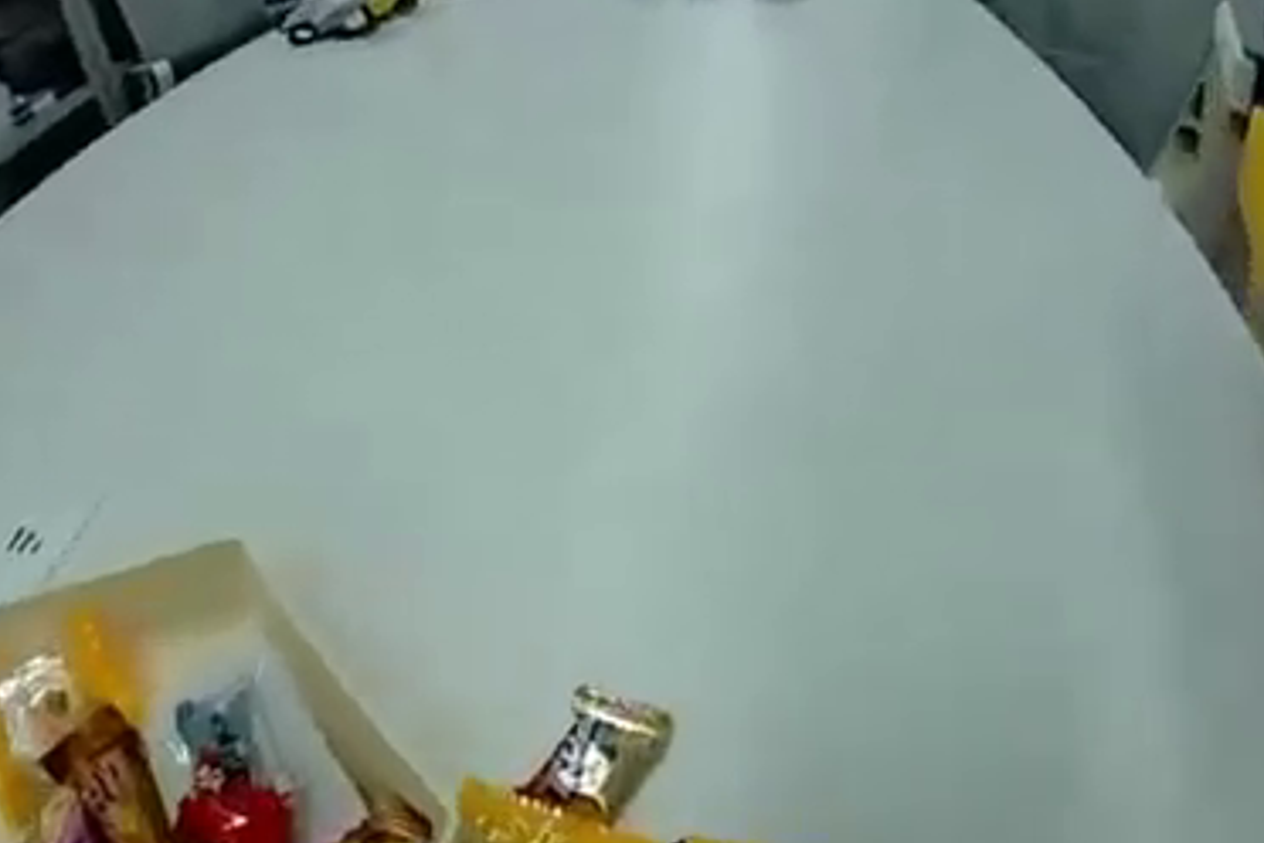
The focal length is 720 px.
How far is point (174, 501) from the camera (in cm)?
26.6
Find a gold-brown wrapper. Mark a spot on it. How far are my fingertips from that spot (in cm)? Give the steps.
Where the fingertips would meet: at (529, 808), depth ≈ 12.4 cm
Gold-brown wrapper: at (599, 742), depth ≈ 18.1 cm
Ahead = object depth - fingertip depth = 18.1 - 12.4 = 5.7 cm
Right of the fingertips ≈ 1.7 cm
Down from the fingertips ≈ 0.4 cm
Total distance = √(ahead² + right² + down²) = √(5.7² + 1.7² + 0.4²) = 6.0 cm
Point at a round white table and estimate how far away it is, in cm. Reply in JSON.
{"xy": [735, 399], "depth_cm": 25.7}
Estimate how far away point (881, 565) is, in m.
0.206
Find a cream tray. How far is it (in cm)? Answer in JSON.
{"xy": [174, 569], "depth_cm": 20.6}
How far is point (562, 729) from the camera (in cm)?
19.1
